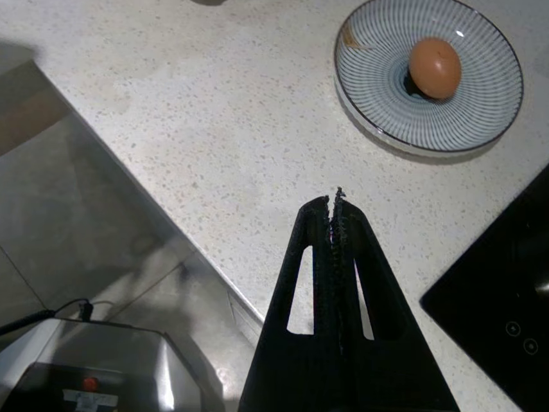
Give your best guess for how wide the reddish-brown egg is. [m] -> 0.044 m
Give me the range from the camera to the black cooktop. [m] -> 0.339 m
